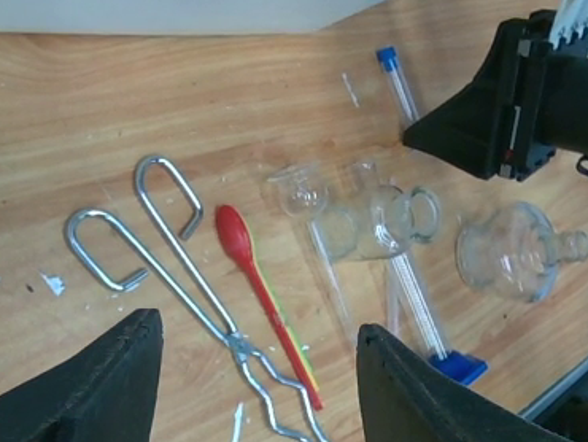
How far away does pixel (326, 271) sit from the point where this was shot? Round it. 42 cm
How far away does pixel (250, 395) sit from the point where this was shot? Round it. 37 cm
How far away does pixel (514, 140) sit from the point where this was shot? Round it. 40 cm
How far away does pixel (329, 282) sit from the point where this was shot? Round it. 42 cm
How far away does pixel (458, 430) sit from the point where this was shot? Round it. 8 cm
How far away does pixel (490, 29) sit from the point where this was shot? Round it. 58 cm
